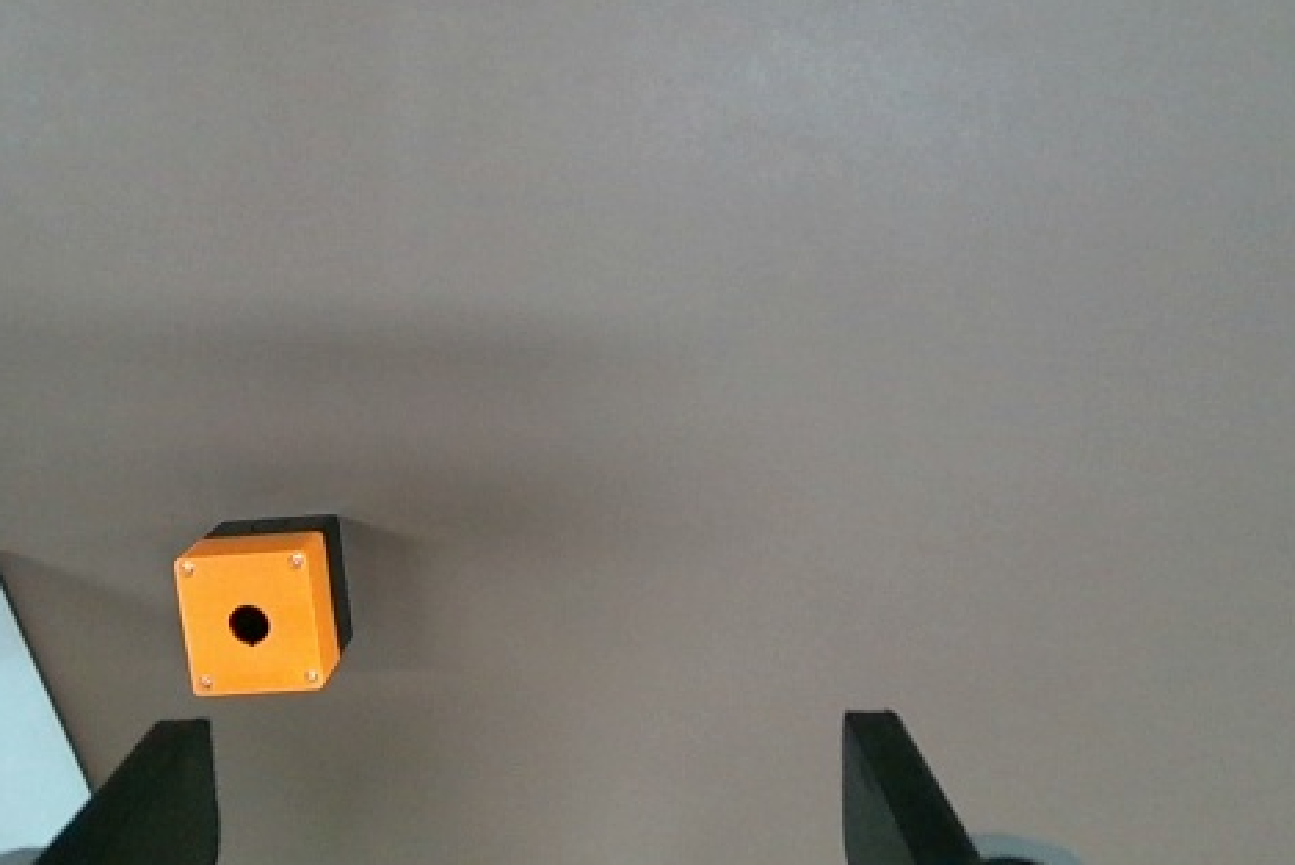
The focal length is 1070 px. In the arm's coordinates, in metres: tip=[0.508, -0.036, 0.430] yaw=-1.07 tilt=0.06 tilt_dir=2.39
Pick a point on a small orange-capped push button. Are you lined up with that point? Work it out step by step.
Small orange-capped push button: at (258, 587)
Going straight down, the gripper lands at: (619, 343)
Gap right in the image ≈ -0.187 m
Gap up in the image ≈ -0.117 m
Image right, in the arm's axes = (cos(yaw), sin(yaw)) = (cos(-1.07), sin(-1.07)) = (0.480, -0.877)
Image up, in the arm's axes = (-sin(yaw), cos(yaw)) = (0.877, 0.480)
Move = gap right * image right + gap up * image up = -0.187 * (0.480, -0.877) + (-0.117) * (0.877, 0.480) = (-0.192, 0.108) m
Target = tip + move = (0.508, -0.036) + (-0.192, 0.108) = (0.316, 0.072) m
Length of the move = sqrt((-0.192)^2 + 0.108^2) = 0.220 m
Lined up (within 0.02 m)? 0.220 >= 0.02, so no
